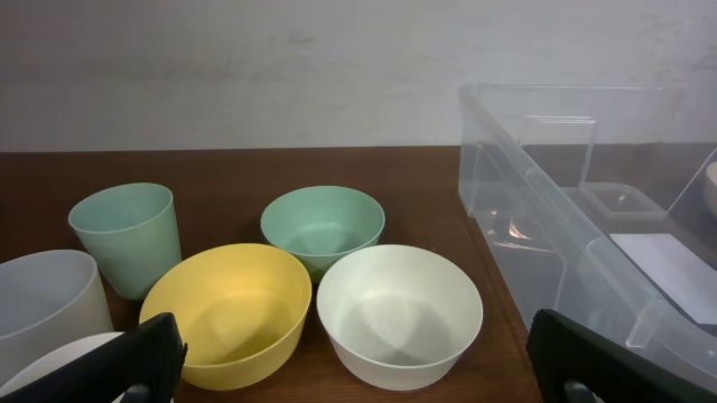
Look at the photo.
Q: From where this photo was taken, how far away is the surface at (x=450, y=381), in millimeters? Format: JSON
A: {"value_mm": 263}
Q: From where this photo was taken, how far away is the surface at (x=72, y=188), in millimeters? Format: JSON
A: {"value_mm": 496}
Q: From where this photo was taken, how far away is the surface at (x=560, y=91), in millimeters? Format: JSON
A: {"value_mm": 432}
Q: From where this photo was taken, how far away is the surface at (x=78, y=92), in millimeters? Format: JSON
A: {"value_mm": 556}
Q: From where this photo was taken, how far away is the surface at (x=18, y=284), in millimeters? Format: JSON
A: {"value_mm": 261}
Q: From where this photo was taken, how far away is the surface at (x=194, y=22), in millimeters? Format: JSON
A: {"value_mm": 516}
